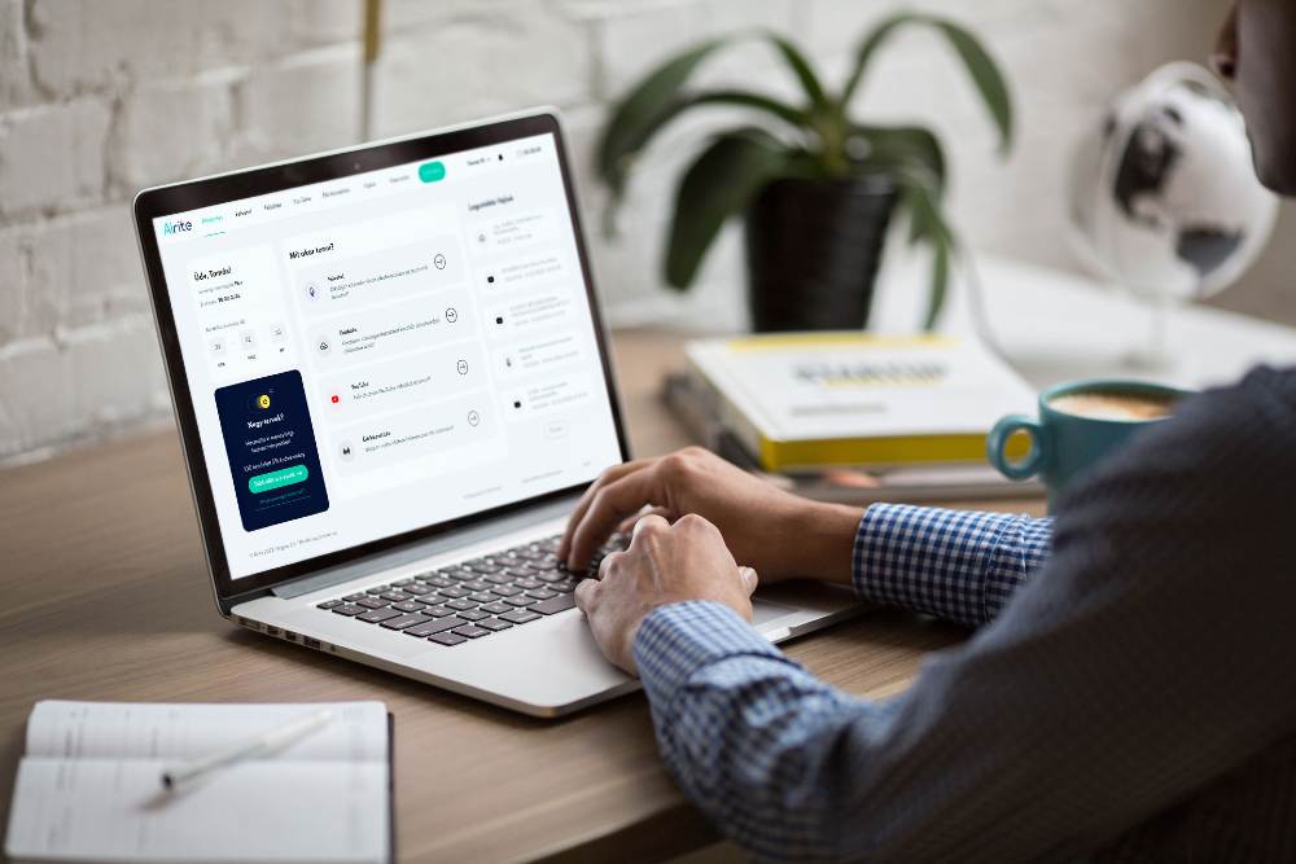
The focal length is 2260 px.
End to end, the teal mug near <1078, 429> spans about twelve centimetres.
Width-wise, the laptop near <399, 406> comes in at thirty-three centimetres.
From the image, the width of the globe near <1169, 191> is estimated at seventeen centimetres.
